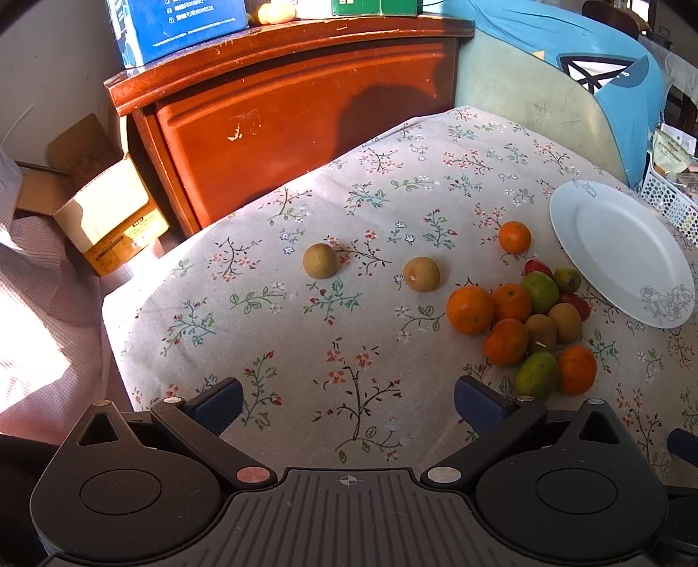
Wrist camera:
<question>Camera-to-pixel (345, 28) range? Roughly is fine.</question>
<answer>244 mm</answer>
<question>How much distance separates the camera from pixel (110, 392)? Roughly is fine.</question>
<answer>373 mm</answer>
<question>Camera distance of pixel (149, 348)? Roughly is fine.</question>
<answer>218 mm</answer>
